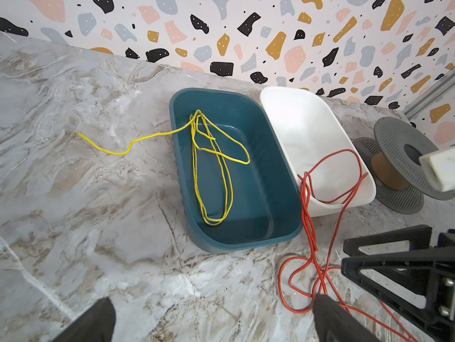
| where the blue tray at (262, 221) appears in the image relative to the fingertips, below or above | above |
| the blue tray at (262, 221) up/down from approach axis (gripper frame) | down 10.1cm |
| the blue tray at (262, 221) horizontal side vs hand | right |
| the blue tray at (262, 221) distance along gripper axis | 21.3cm |
